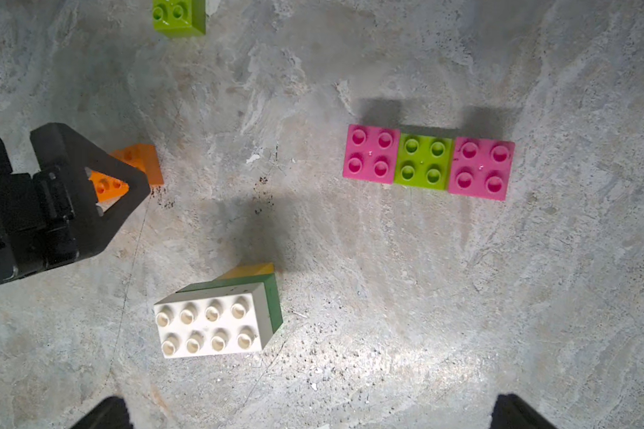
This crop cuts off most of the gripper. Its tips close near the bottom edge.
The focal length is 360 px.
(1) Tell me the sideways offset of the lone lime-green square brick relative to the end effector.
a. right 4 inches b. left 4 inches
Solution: b.
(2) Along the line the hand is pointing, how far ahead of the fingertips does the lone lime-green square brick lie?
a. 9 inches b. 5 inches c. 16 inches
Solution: a.
